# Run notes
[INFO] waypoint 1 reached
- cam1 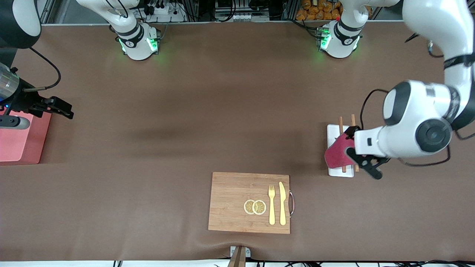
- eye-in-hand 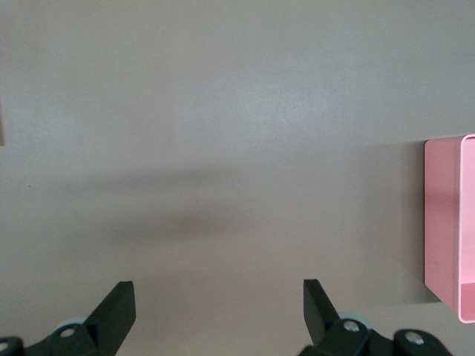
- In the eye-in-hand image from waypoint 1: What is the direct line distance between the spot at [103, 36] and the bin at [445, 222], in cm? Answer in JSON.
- {"result_cm": 69}
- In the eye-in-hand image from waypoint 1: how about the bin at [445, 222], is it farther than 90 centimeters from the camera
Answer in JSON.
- {"result": false}
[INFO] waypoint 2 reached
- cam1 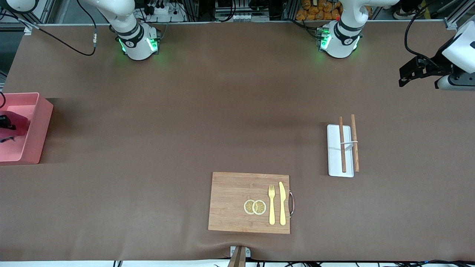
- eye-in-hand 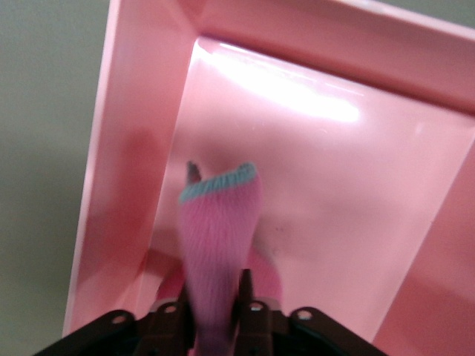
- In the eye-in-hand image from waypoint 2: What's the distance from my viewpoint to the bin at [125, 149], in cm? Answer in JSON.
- {"result_cm": 16}
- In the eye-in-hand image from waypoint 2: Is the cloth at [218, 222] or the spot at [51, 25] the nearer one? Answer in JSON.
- {"result": "cloth at [218, 222]"}
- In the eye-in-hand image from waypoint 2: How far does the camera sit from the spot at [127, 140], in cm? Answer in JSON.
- {"result_cm": 16}
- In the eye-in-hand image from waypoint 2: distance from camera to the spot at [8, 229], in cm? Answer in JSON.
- {"result_cm": 26}
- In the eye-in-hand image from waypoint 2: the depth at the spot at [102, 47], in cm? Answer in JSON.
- {"result_cm": 22}
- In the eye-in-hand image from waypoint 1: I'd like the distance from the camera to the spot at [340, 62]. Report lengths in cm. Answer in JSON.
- {"result_cm": 52}
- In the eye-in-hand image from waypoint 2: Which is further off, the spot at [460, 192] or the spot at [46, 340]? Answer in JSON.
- {"result": "spot at [46, 340]"}
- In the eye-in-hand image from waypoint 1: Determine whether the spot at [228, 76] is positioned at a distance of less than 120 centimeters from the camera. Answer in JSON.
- {"result": true}
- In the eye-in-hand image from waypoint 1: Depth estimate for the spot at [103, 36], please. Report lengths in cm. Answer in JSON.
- {"result_cm": 50}
